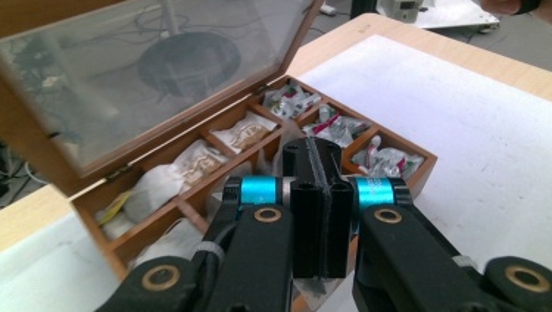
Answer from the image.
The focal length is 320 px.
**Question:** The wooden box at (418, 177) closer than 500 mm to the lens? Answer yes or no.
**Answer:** yes

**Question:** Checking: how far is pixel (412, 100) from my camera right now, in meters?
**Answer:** 0.429 m

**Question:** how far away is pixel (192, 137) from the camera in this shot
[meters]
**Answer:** 0.317 m

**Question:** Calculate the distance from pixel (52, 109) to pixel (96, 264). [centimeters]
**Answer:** 16.2 cm

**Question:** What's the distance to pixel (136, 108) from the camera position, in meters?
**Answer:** 0.238 m

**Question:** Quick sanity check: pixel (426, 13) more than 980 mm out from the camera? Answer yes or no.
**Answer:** yes

